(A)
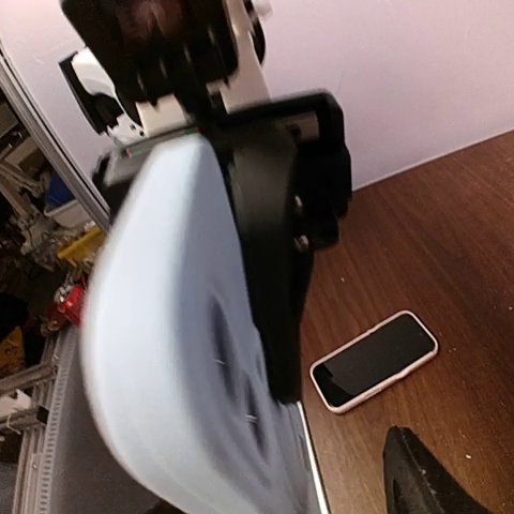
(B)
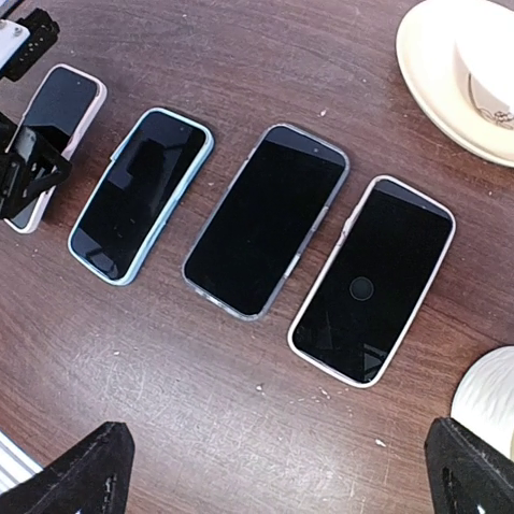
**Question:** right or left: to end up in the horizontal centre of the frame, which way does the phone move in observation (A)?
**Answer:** left

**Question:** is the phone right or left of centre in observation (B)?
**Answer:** right

